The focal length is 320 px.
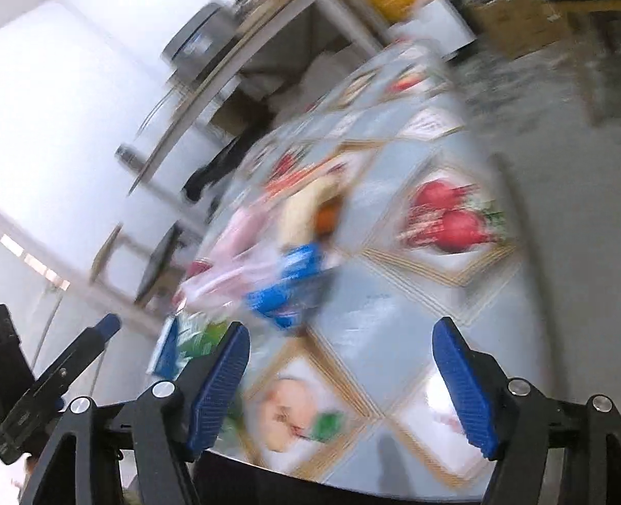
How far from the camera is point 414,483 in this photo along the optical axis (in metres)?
0.132

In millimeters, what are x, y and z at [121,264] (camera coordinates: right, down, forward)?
(-1098, 70, 1593)

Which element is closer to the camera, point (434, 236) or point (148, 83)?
point (434, 236)

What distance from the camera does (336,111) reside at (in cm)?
56.9

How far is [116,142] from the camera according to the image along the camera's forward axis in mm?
1766

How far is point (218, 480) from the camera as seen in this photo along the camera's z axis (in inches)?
11.57

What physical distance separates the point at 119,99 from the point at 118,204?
898 mm

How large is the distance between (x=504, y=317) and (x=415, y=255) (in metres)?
0.084

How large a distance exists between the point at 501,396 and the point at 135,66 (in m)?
2.909

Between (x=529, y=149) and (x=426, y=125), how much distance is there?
683 mm

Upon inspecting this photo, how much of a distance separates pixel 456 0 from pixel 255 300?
164.1 cm

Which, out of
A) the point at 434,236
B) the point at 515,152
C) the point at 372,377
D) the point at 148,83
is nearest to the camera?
the point at 372,377

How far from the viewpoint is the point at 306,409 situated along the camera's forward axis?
0.227 m

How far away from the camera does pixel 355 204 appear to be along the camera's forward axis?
33.3 cm

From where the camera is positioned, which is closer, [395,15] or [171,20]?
[395,15]

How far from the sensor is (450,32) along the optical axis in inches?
45.54

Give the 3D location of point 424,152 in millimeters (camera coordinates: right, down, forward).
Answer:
(112, -99, 288)

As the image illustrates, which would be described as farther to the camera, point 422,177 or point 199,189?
point 199,189

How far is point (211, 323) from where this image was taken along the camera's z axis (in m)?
0.316

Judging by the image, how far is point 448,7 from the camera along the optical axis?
1077mm

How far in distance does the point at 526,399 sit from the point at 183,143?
1973mm

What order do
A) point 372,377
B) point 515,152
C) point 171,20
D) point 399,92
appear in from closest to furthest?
point 372,377 < point 399,92 < point 515,152 < point 171,20

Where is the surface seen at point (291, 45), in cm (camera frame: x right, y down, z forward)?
(-13.8, -118.8, 154.1)
